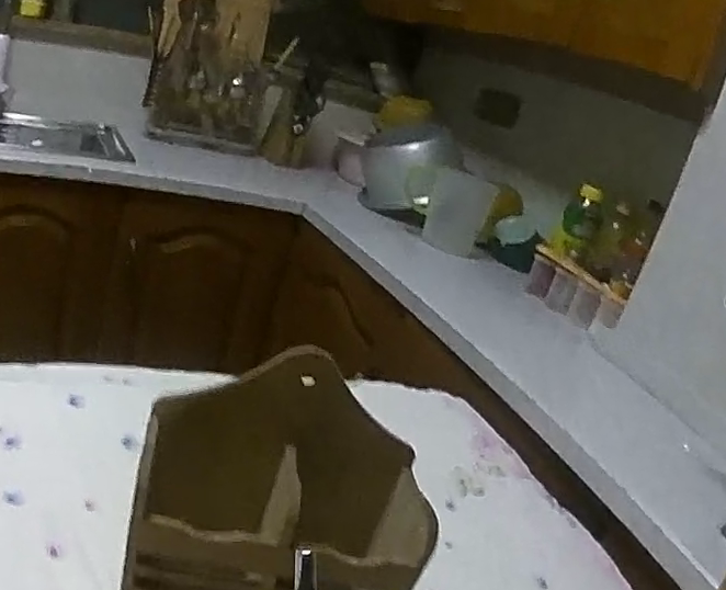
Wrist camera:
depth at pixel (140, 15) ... 169 cm.
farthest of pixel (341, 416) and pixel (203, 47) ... Pixel (203, 47).
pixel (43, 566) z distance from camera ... 36 cm.
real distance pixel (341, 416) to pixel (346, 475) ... 4 cm.
